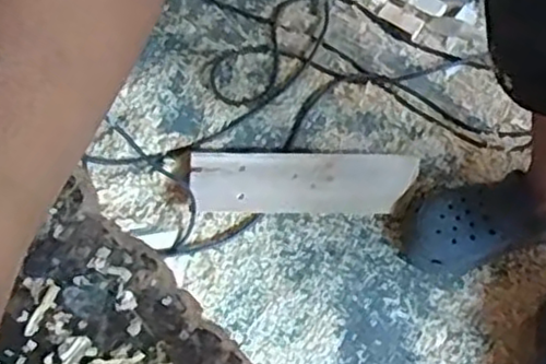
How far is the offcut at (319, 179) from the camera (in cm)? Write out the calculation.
Edge pixels: (189, 180), (413, 183)
Physical size ≈ 34.4 cm
Size in pixels = √((413 − 189)² + (183 − 180)²) = 224 px
Focal length ≈ 710 px
Depth = focal length × physical size ÷ size in pixels = 710 × 34.4 ÷ 224 = 109.0 cm
